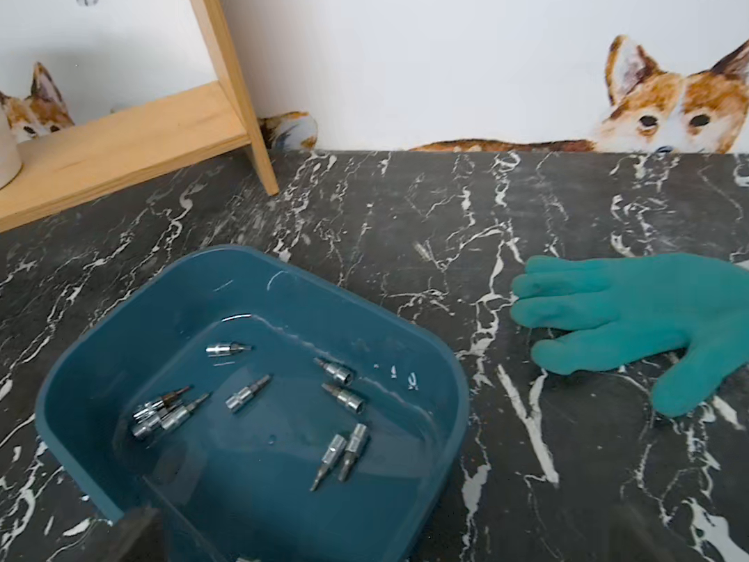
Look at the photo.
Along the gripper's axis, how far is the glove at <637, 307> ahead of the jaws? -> 220 mm.
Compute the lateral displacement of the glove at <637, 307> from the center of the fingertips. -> 174 mm to the right.
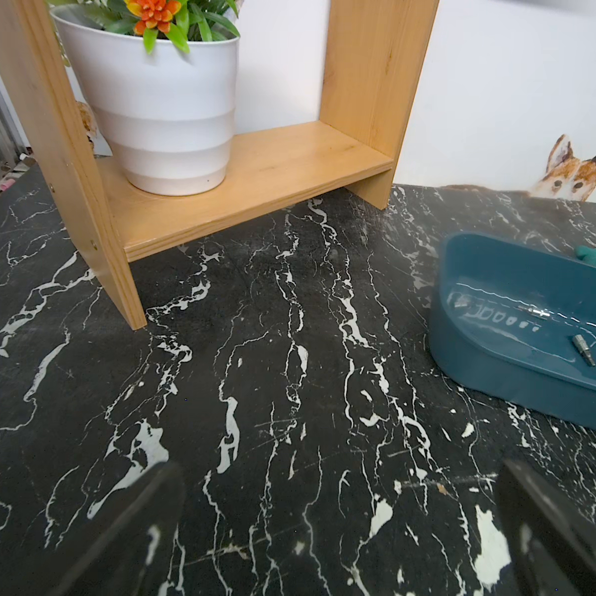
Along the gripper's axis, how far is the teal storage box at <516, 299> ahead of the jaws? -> 278 mm.
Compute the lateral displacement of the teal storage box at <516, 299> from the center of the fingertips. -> 202 mm to the right.
